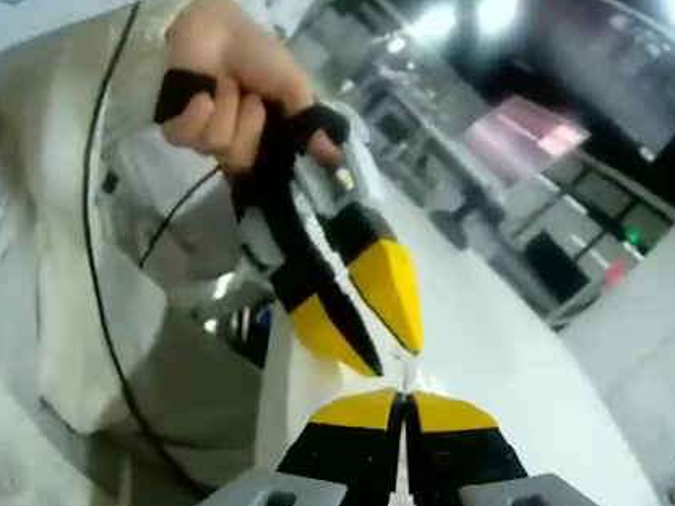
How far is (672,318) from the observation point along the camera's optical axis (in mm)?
1665

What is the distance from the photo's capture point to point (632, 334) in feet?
6.289

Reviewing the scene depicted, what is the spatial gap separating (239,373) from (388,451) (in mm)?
238

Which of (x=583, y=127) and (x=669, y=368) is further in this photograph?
(x=669, y=368)

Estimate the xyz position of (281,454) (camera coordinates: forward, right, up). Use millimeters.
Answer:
(111, -23, -75)

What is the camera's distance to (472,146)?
80.6cm

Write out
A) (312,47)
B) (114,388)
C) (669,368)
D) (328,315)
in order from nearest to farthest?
1. (328,315)
2. (114,388)
3. (669,368)
4. (312,47)

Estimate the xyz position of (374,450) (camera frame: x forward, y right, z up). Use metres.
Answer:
(0.072, 0.007, -0.047)

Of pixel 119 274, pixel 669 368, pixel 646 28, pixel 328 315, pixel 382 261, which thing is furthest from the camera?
pixel 669 368

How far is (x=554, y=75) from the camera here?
0.602 meters

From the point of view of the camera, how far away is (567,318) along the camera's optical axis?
2.432 metres

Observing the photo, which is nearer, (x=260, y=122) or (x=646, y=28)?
(x=260, y=122)

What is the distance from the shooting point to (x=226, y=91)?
0.172 meters

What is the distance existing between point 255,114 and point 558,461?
16.36 inches

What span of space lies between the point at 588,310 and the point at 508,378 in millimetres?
2768

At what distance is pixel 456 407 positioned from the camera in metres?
0.094

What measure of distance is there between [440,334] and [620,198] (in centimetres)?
424.1

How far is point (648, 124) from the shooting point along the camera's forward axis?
17.22 inches

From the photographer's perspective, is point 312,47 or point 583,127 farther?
point 312,47

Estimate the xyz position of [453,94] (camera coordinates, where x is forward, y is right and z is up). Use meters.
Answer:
(3.951, 1.464, 2.067)

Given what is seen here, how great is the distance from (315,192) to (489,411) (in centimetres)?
22.3

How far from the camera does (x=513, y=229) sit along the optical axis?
4.119m

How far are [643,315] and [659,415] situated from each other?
86.1 cm
